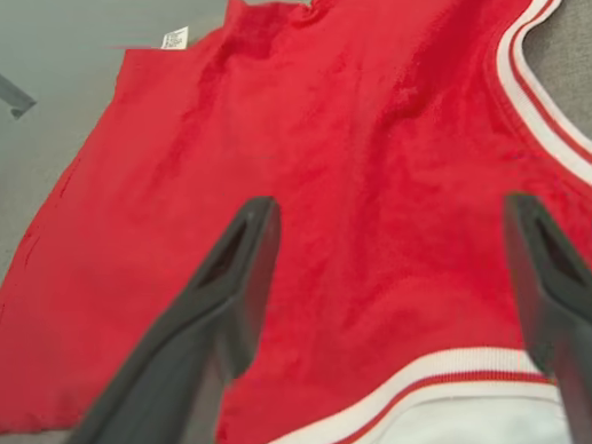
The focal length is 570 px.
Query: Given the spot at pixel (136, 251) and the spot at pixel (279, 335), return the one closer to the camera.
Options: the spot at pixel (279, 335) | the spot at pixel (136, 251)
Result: the spot at pixel (279, 335)
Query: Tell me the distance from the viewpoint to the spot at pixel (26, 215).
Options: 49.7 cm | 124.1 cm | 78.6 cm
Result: 49.7 cm
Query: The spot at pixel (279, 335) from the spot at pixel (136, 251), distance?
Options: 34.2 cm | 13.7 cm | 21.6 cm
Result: 13.7 cm
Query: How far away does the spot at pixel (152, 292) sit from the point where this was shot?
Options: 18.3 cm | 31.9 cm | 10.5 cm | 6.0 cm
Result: 31.9 cm
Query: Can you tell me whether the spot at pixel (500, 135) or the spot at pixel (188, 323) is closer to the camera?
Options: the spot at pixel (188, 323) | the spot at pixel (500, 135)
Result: the spot at pixel (188, 323)
